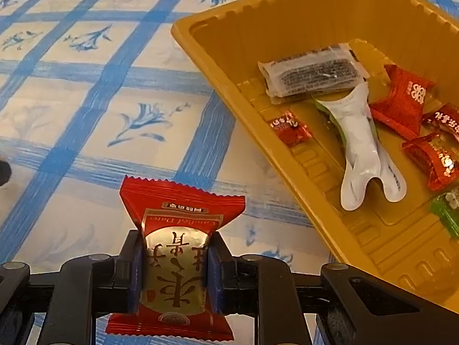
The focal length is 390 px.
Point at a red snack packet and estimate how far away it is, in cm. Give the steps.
Pixel: (175, 218)
Opposite edges: (169, 335), (184, 184)
Size in pixels = √((184 - 169)² + (335 - 184)²) = 152 px
Physical size ≈ 5.5 cm
Distance from the camera = focal length × physical size / size in pixels = 390 × 5.5 / 152 = 14.1 cm
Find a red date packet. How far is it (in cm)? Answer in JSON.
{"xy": [428, 152], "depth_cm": 22.5}
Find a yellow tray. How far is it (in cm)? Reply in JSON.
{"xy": [401, 244], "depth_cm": 20.7}
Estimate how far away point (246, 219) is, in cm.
24.7
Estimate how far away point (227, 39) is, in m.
0.306
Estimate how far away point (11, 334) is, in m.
0.069
